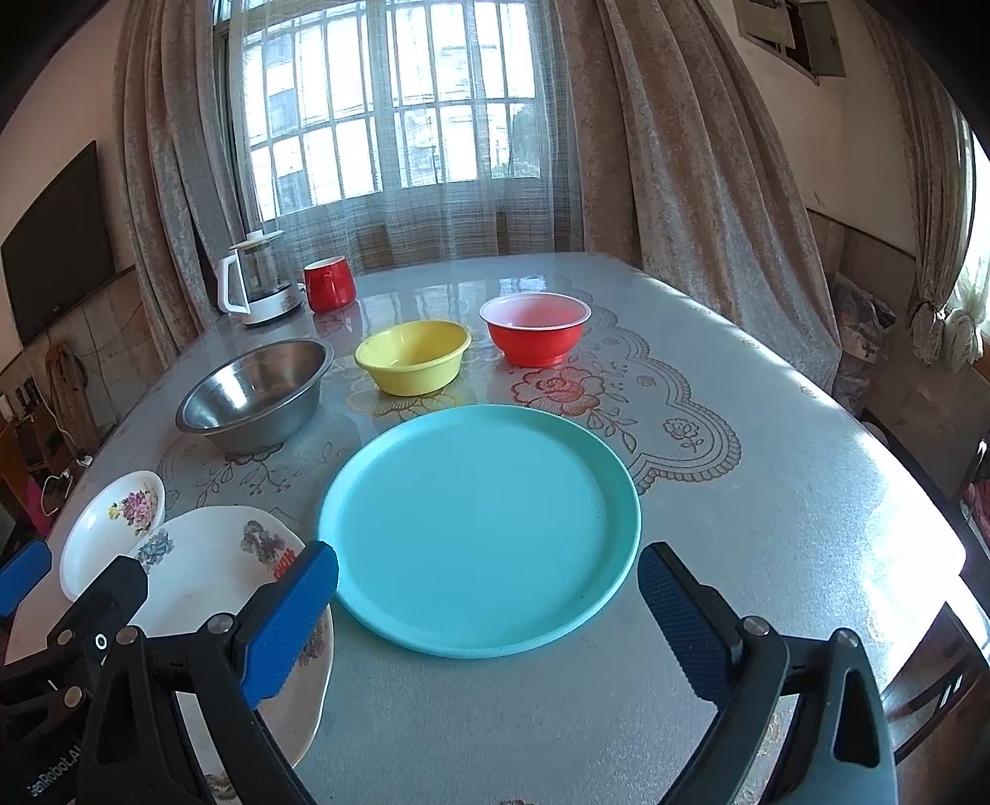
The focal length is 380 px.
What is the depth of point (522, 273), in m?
0.699
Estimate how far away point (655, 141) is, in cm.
67.3
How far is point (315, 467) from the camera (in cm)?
28.8
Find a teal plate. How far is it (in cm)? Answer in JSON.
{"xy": [479, 529], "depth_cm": 23.0}
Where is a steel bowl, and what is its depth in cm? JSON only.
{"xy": [259, 398], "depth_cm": 36.7}
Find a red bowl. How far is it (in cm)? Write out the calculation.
Location: (520, 334)
Opposite edges: (489, 330), (581, 330)
Apparent size = 581 − 489 = 92 px
Real size ≈ 9.1 cm
Depth = focal length × real size / apparent size = 380 × 9.1 / 92 = 37.6 cm
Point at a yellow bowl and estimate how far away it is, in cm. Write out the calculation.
Location: (421, 367)
Opposite edges: (365, 369), (467, 347)
Apparent size = √((467 − 365)² + (369 − 347)²) = 104 px
Real size ≈ 9.5 cm
Depth = focal length × real size / apparent size = 380 × 9.5 / 104 = 34.7 cm
